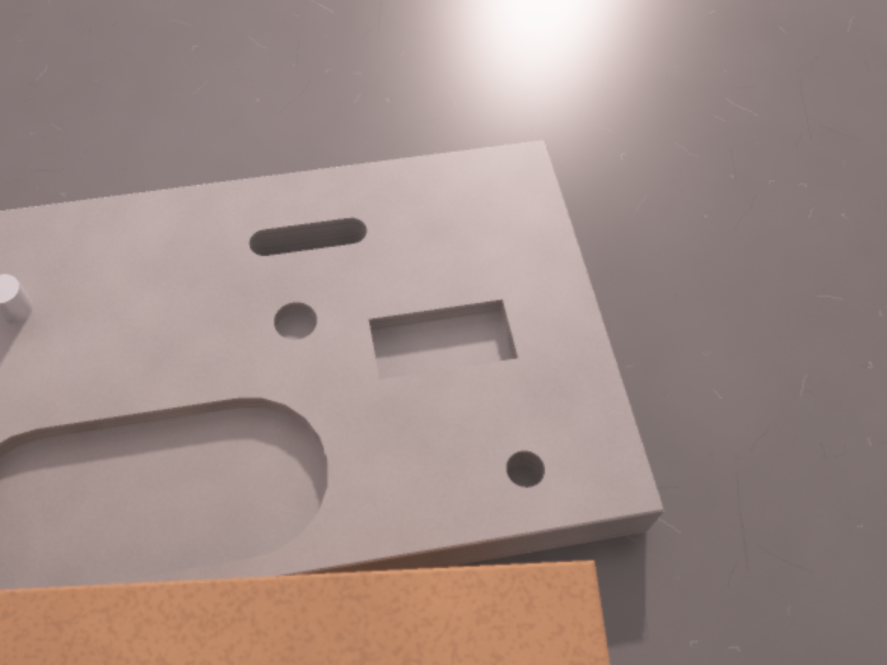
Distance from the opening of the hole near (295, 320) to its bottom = 0.2 inches
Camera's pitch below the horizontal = 60°
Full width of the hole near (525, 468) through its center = 0.4 inches
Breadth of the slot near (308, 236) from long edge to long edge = 0.4 inches
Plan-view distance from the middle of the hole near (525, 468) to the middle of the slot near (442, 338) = 1.8 inches
